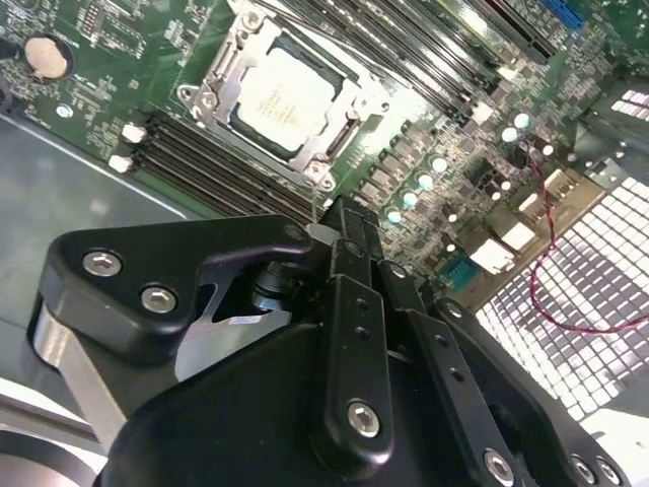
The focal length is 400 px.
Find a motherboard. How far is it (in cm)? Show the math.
Position in the image: (416, 109)
Edges: (77, 147), (625, 147)
Size in pixels = 625 - 77 = 548 px
Physical size ≈ 31.0 cm
Depth = focal length × physical size / size in pixels = 400 × 31.0 / 548 = 22.6 cm
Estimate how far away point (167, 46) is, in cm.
20.9
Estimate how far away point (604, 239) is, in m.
0.20
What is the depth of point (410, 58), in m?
0.21
